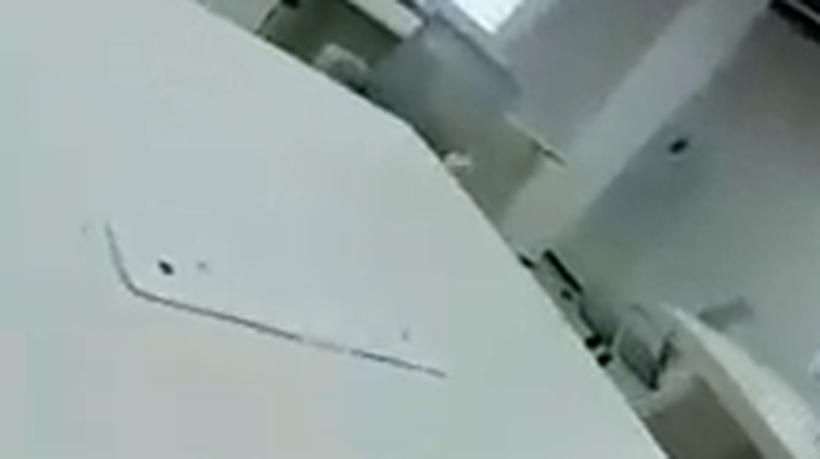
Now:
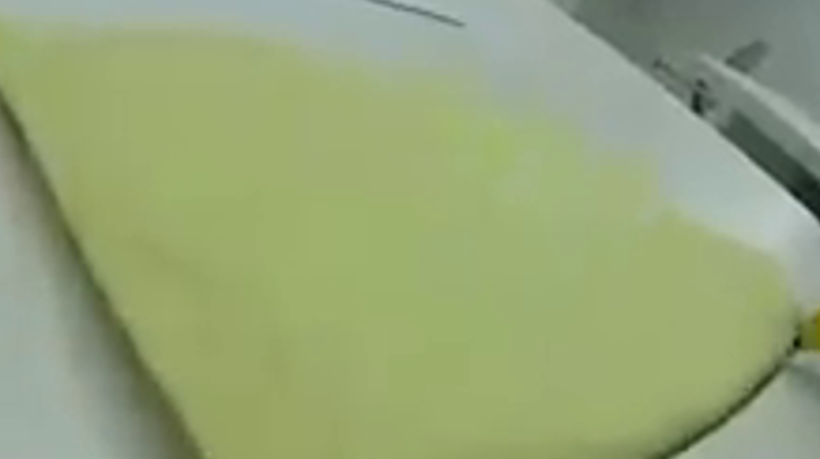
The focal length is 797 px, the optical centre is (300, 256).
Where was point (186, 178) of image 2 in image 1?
out of view
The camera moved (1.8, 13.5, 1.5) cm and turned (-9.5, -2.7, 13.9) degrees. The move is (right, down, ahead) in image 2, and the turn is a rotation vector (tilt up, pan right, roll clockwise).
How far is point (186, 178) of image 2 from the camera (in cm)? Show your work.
Same point in image 1: out of view, so can't triangulate
Depth by eye: about 22.0 cm
